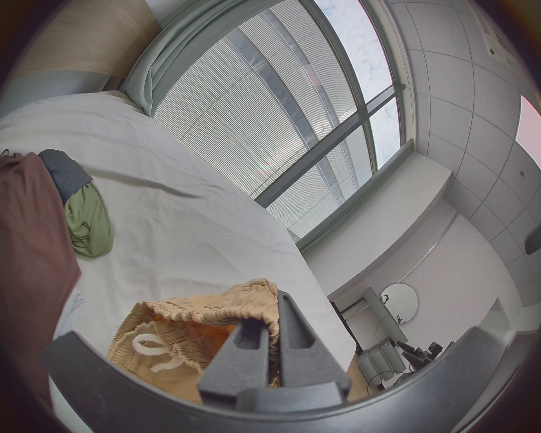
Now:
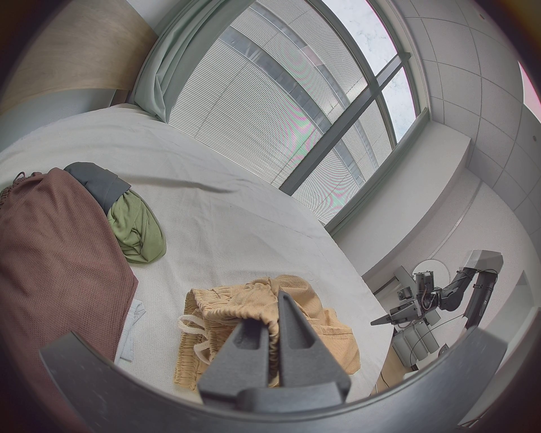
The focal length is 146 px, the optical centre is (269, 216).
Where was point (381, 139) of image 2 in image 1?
[365, 164]
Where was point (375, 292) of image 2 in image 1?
[342, 311]
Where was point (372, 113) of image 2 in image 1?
[359, 138]
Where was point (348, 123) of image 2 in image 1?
[334, 143]
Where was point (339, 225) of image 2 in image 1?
[311, 243]
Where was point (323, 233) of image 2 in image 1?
[292, 249]
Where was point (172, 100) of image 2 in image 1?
[160, 95]
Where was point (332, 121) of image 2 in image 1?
[320, 139]
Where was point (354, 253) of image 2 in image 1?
[324, 271]
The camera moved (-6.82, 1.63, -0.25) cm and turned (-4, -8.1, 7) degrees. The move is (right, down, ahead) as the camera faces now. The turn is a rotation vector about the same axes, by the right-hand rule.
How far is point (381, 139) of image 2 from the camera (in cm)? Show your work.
In image 1: (365, 164)
Lens distortion: too large to triangulate
Depth by eye ~ 150.7 cm
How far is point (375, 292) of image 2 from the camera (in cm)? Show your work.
In image 1: (342, 311)
Lens distortion: too large to triangulate
Depth by eye ~ 185.5 cm
